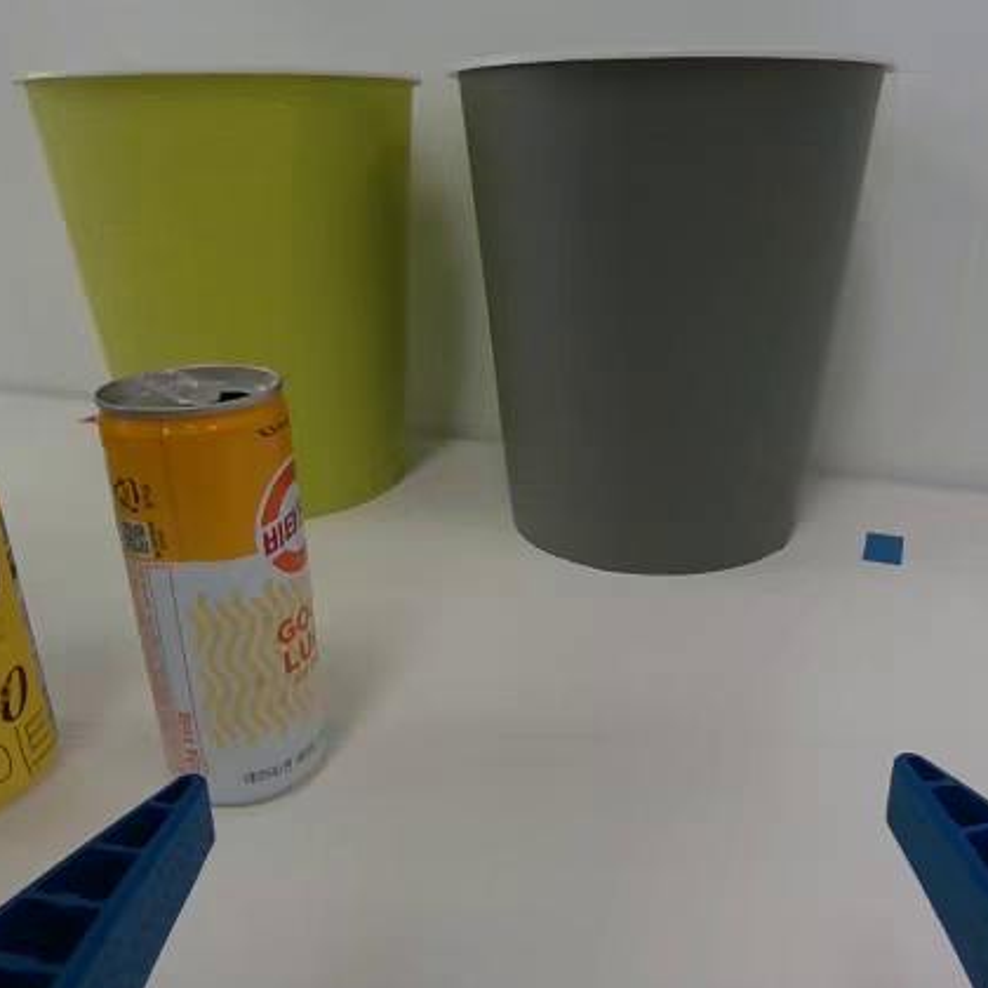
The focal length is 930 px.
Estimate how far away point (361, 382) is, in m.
0.516
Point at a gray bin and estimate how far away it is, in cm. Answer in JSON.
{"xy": [662, 290], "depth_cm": 39.5}
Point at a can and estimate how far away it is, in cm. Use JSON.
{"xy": [203, 488], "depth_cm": 25.4}
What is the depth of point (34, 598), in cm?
43.5
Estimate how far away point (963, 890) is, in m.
0.120
